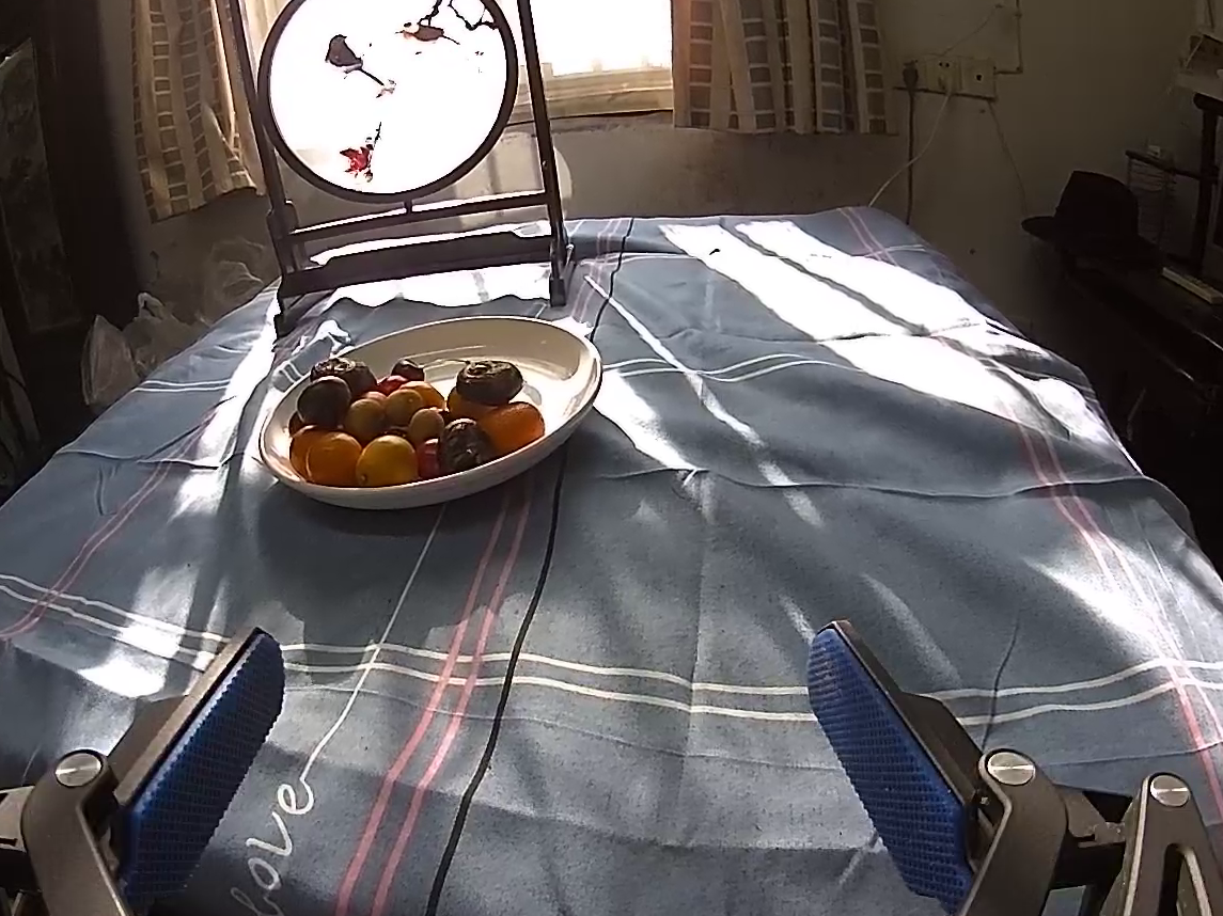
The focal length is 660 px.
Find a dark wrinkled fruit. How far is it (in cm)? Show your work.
Position in the image: (487, 381)
Opposite edges: (456, 383), (522, 383)
Size in the image = 522 - 456 = 66 px
True size: about 4.3 cm
Distance from the camera = focal length * true size / size in the image = 660 * 4.3 / 66 = 43.0 cm
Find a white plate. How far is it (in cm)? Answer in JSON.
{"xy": [558, 362], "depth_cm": 52.2}
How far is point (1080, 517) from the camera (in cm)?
28.7
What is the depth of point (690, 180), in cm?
127.1
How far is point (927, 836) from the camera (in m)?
0.063
